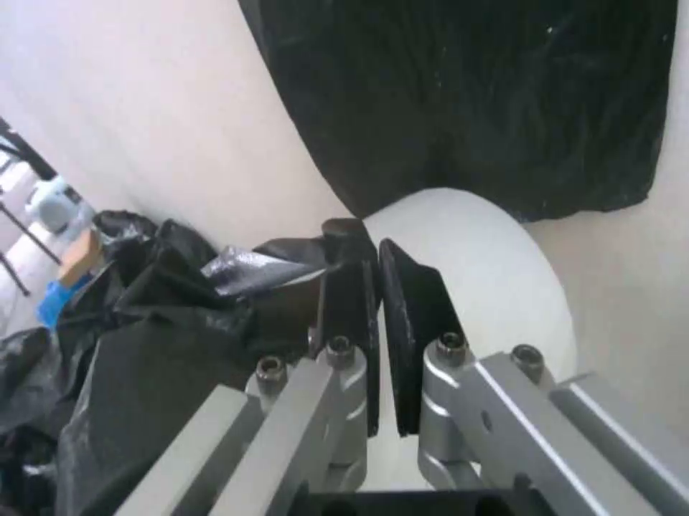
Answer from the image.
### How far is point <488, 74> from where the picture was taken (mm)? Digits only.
243

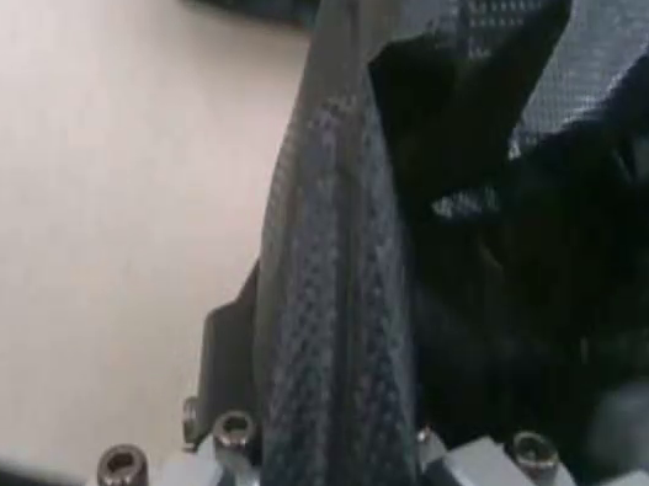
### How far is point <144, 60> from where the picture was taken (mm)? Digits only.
362

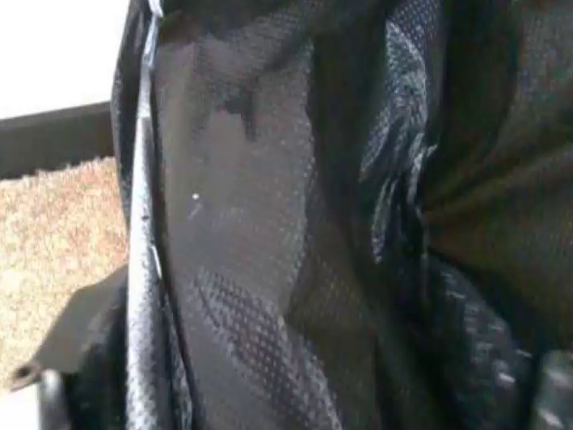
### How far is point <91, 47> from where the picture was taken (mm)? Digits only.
338

